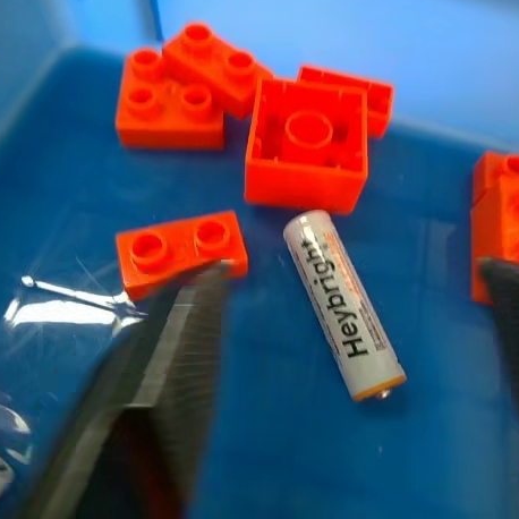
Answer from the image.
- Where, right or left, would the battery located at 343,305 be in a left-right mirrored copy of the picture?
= left
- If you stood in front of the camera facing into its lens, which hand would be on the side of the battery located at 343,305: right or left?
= left
